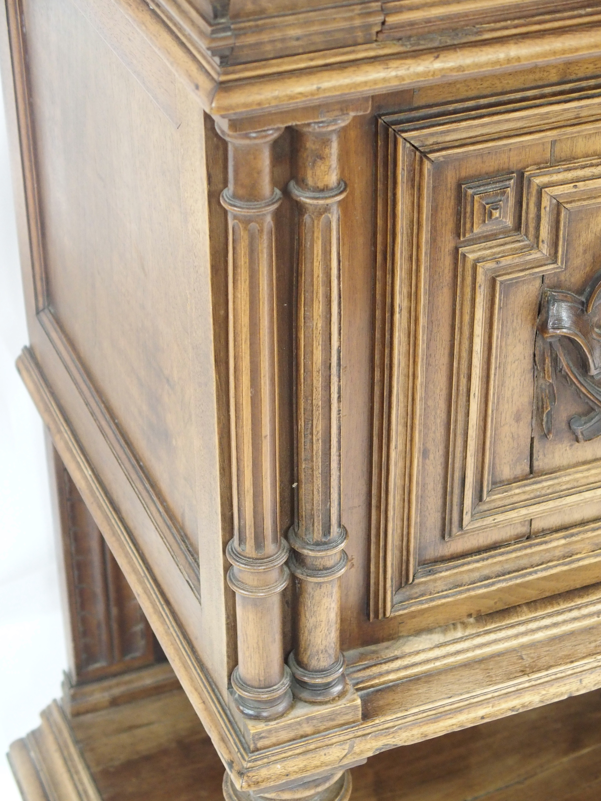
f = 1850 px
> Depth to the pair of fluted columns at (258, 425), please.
1.39 m or so.
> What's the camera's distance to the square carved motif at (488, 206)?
The depth is 1.40 m.
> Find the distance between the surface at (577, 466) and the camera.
1.59 m, roughly.
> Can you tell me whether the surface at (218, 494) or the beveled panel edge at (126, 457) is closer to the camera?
The surface at (218, 494) is closer to the camera.
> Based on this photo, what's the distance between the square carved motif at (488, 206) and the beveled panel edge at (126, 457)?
Just about 0.50 m.
